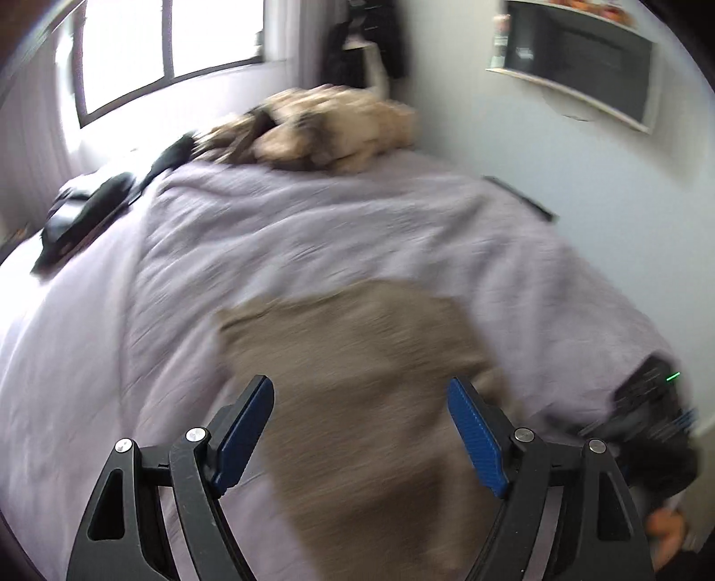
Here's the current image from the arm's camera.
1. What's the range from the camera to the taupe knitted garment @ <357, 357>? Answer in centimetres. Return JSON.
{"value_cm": 25.0}
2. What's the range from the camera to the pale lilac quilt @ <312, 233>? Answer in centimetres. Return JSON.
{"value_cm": 35.7}
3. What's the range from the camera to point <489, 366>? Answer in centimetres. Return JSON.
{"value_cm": 24.5}
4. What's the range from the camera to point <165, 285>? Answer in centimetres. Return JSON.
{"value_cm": 30.8}
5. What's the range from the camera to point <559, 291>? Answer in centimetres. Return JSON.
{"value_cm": 28.9}
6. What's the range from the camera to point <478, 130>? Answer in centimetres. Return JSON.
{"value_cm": 108.1}
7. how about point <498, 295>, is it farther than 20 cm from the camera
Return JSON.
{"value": true}
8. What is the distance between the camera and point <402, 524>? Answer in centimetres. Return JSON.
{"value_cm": 15.4}
